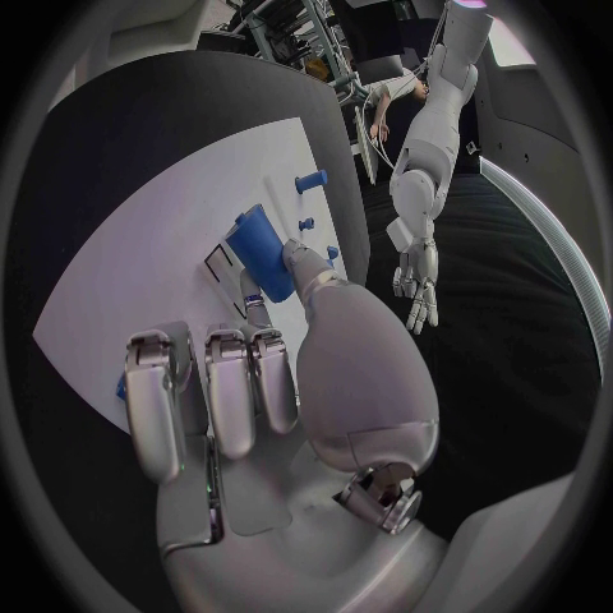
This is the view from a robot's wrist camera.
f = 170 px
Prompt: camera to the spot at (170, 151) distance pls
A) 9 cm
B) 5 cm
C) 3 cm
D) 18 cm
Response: A)

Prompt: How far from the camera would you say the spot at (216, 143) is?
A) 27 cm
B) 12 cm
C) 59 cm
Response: B)

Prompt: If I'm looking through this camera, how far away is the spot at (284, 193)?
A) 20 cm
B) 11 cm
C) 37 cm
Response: A)

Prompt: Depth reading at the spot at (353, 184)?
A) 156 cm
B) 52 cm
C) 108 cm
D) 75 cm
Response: B)

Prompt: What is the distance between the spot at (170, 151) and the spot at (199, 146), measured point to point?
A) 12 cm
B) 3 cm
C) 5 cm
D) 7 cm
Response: B)

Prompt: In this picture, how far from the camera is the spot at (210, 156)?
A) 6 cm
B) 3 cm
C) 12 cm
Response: C)

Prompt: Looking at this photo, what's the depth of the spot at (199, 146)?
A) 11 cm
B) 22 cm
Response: A)

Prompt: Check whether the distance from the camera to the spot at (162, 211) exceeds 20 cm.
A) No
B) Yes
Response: A)

